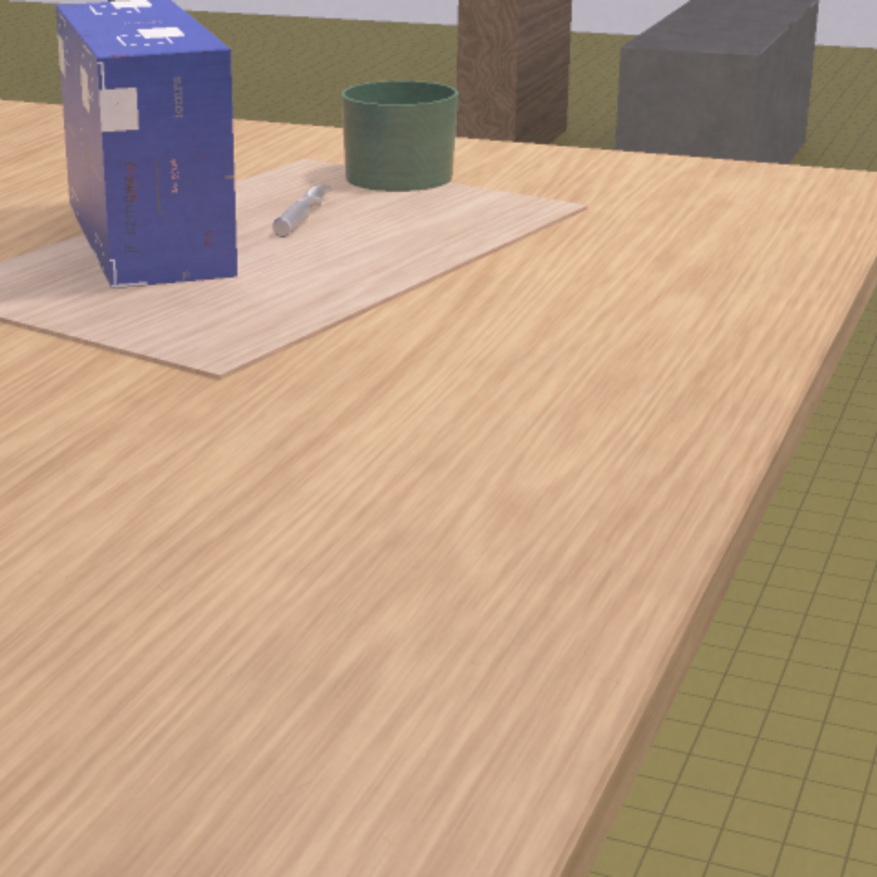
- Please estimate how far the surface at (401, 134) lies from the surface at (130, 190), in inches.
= 10.0
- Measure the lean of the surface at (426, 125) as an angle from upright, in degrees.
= 3
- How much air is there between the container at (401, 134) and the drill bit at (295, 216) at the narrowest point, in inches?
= 1.2
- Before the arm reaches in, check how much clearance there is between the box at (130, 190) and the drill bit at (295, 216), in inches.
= 1.5
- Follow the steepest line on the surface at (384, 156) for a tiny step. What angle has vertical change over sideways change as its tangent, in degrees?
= 87
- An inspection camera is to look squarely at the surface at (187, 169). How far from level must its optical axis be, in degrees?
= 0
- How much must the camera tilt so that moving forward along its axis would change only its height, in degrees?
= 67
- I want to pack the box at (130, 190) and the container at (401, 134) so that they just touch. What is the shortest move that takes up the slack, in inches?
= 4.5
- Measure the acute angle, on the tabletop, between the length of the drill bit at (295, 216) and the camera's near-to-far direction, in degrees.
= 12
